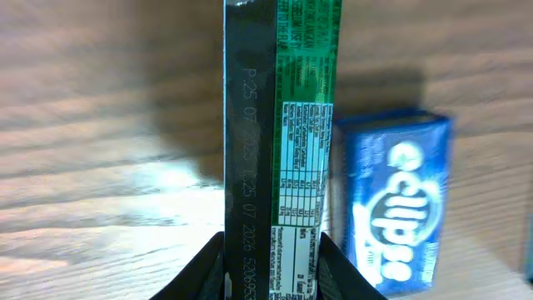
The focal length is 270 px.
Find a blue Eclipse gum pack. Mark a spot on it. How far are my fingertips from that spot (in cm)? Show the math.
Where the fingertips would meet: at (265, 246), depth ≈ 9.5 cm
Blue Eclipse gum pack: at (395, 142), depth ≈ 9.0 cm
Forward = object depth - fingertip depth = 9.0 - 9.5 = -0.5 cm
Right of the fingertips ≈ 4.3 cm
Down from the fingertips ≈ -3.6 cm
Distance = √(forward² + right² + down²) = √((-0.5)² + 4.3² + (-3.6)²) = 5.6 cm
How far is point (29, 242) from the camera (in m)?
0.12
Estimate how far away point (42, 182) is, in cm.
10.7
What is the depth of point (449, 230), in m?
0.14
